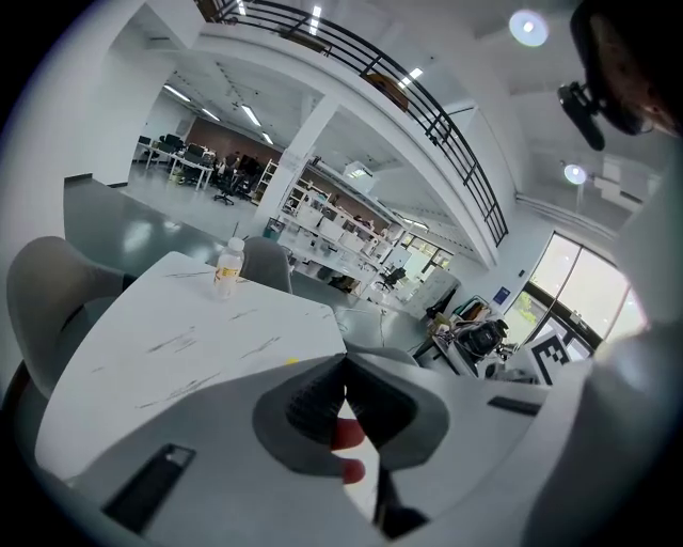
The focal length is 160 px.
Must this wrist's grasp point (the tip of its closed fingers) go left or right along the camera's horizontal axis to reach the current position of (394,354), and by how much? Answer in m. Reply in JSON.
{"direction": "right", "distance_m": 0.246}

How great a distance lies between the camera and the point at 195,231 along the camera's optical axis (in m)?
2.025

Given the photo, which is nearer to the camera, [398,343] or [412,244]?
[398,343]

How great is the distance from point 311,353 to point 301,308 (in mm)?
200

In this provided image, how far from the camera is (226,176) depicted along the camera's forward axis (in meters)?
4.347

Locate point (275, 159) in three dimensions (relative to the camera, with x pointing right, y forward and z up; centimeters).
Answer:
(-232.0, 470.6, 398.6)

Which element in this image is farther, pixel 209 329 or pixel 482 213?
pixel 482 213

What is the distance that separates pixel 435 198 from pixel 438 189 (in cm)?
23.9

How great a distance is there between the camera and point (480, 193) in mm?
2605

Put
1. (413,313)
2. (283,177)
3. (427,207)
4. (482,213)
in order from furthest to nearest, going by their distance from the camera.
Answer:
1. (413,313)
2. (427,207)
3. (482,213)
4. (283,177)

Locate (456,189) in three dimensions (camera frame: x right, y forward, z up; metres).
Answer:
(1.916, 2.194, 1.414)

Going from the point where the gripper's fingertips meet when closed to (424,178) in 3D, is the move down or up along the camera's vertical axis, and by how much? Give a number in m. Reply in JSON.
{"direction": "up", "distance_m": 1.515}

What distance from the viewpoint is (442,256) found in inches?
184.13

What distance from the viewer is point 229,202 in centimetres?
407.0

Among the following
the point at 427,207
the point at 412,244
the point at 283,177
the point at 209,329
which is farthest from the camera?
the point at 412,244

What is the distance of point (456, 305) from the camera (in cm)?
392.1

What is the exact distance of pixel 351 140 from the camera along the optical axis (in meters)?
2.713

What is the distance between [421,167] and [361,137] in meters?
1.341

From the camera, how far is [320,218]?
86.56 inches

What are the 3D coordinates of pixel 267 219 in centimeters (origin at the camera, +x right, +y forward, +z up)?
(-95.7, 189.2, 69.1)

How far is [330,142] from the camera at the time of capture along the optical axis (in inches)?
124.88

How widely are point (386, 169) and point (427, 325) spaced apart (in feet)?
13.291

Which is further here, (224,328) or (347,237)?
(347,237)

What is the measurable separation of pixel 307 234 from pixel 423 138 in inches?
88.75

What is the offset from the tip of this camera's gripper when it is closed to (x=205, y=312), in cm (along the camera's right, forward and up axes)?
(-37.1, 23.6, -5.0)

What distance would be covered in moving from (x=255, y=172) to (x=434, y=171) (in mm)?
5581

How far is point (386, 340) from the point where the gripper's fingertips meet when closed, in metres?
2.531
